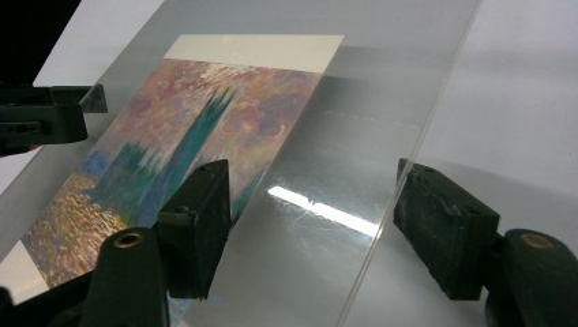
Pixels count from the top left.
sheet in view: Yes.
